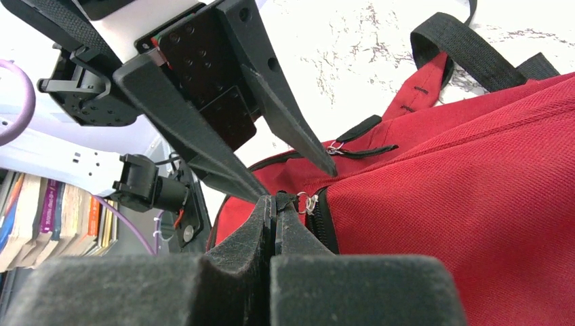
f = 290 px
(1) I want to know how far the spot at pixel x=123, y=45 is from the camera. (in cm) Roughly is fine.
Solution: 15 cm
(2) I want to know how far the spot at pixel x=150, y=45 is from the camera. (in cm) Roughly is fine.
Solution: 16 cm
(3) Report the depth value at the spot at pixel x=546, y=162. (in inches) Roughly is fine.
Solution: 6 in
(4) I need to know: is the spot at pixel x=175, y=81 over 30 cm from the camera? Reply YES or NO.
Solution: NO
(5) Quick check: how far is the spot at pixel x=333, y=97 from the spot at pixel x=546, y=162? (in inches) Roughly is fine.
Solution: 11 in
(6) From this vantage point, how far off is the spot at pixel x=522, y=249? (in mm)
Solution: 149 mm
